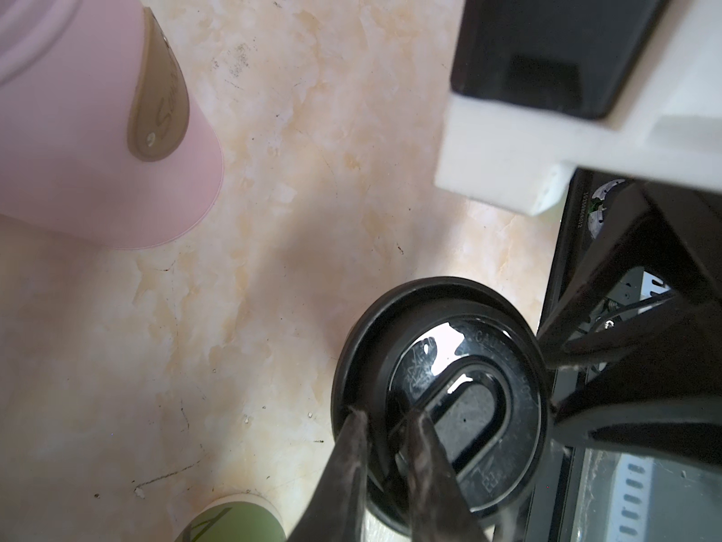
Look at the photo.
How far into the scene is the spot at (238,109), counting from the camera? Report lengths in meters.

0.223m.

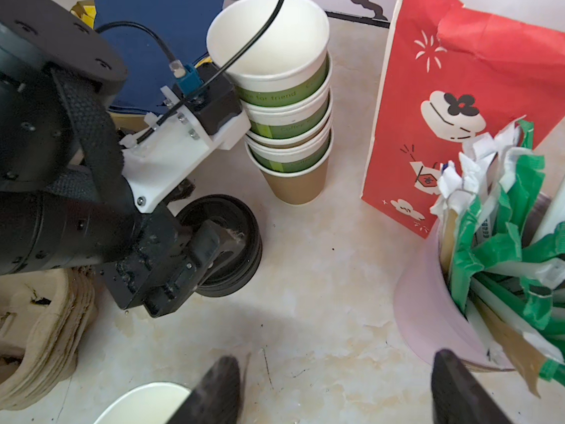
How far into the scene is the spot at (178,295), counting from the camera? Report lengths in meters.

0.250m.

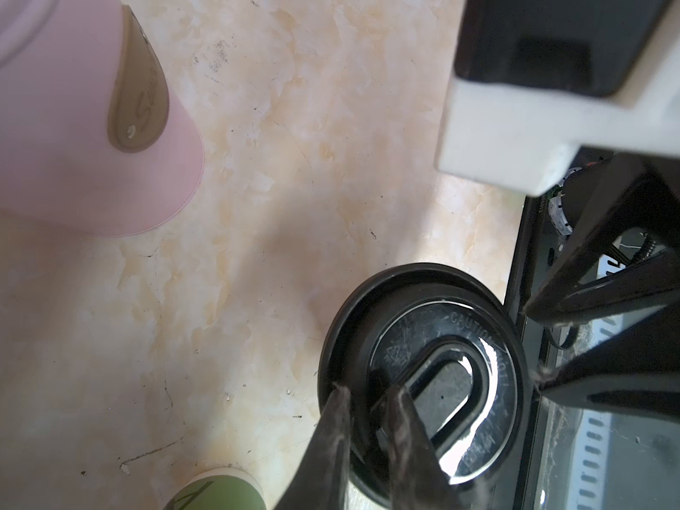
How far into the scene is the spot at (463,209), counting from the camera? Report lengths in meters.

0.247m.

